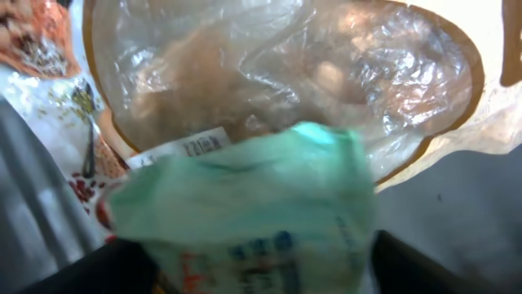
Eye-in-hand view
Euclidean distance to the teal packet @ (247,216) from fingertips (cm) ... 3
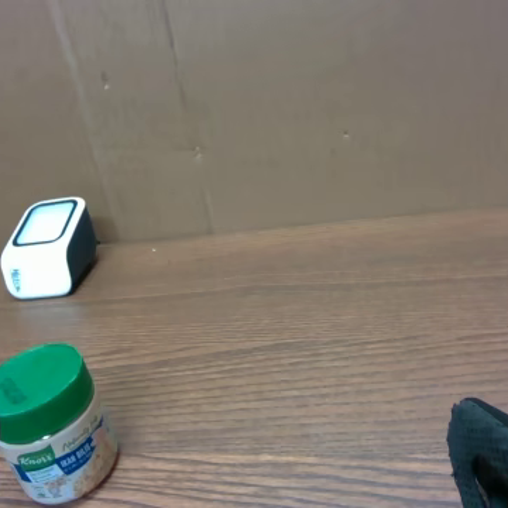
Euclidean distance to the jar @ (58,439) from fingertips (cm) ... 22
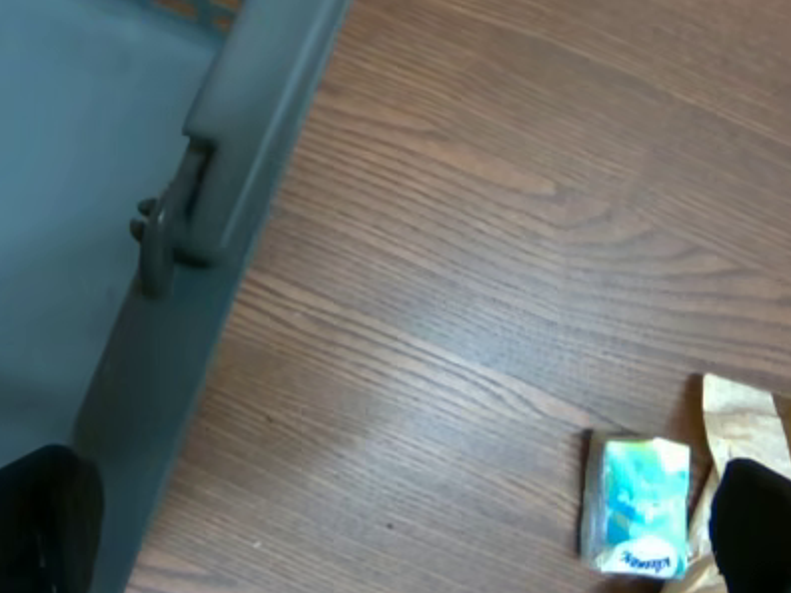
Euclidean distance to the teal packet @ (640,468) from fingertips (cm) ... 30
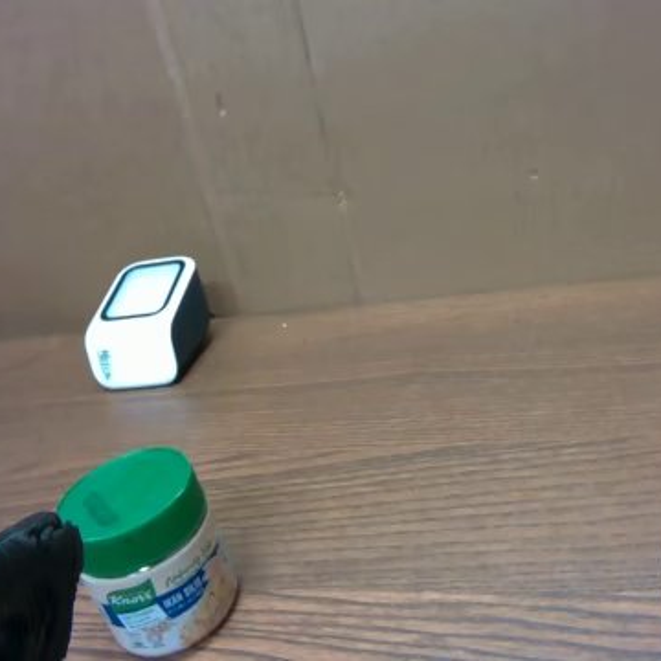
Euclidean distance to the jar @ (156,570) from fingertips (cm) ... 22
